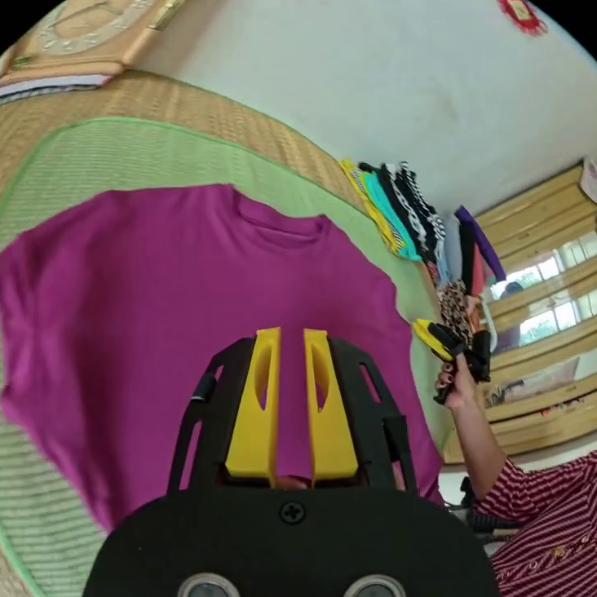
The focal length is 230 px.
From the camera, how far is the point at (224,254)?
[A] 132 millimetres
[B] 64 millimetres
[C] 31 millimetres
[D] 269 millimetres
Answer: [D]
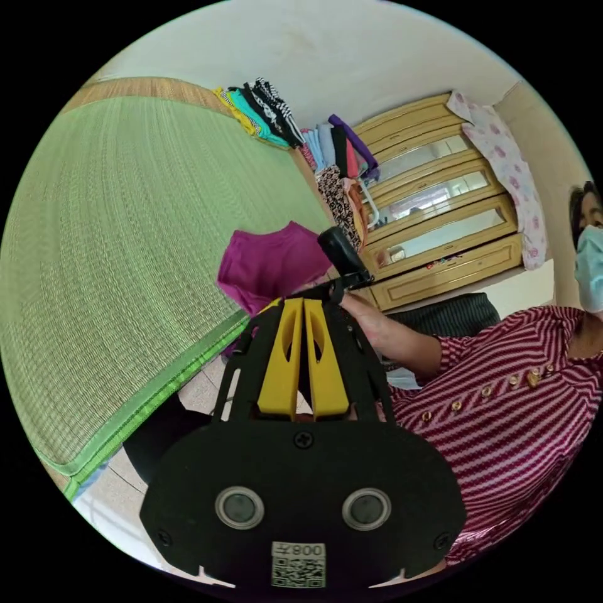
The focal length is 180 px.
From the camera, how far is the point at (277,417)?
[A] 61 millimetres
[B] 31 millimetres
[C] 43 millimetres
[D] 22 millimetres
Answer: [A]
